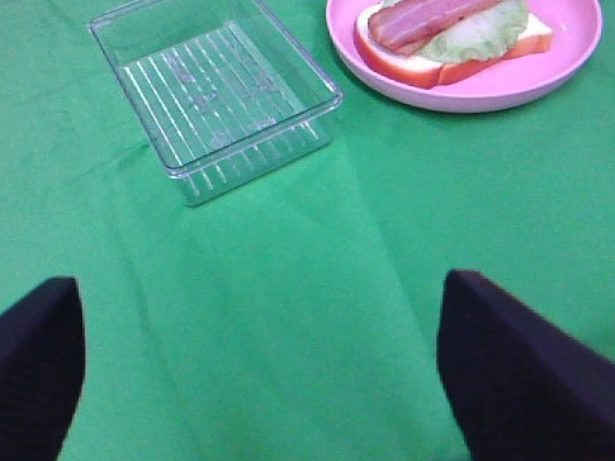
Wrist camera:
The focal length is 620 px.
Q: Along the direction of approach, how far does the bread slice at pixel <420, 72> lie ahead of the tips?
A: 36.4cm
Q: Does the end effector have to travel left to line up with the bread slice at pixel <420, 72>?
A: no
